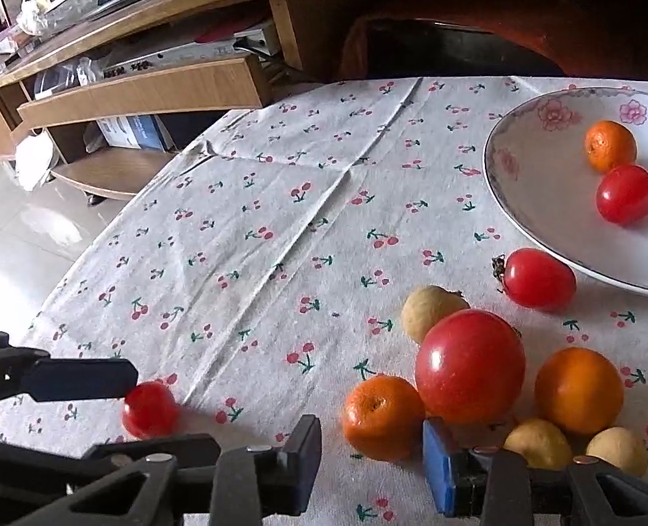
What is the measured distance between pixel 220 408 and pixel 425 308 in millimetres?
106

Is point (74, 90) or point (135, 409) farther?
point (74, 90)

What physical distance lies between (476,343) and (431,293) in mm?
43

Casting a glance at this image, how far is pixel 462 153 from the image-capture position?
0.965 ft

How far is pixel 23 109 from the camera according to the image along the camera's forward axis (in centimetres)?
75.2

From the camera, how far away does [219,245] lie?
0.29 meters

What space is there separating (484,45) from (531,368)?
34.8 centimetres

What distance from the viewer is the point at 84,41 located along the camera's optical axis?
47.1cm

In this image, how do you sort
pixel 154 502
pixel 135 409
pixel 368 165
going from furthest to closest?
pixel 368 165 → pixel 135 409 → pixel 154 502

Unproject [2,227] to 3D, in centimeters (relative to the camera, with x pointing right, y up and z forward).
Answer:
(-126.5, 18.2, 148.0)

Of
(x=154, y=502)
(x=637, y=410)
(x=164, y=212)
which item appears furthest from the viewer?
(x=164, y=212)

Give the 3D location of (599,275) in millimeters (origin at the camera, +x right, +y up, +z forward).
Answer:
(107, -2, 156)

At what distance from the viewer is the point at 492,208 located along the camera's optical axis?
0.25m

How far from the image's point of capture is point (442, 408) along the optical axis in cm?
15.3

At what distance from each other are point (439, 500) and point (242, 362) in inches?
5.68

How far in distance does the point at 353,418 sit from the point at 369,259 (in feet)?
0.36

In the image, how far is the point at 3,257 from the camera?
1315mm

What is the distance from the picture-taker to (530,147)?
9.80 inches

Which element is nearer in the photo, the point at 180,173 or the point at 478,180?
the point at 478,180

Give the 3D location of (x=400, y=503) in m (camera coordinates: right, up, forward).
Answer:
(0.027, -0.089, 0.152)

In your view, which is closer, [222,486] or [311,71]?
[222,486]

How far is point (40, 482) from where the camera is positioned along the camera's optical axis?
0.09 meters

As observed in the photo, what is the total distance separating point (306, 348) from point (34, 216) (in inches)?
61.91
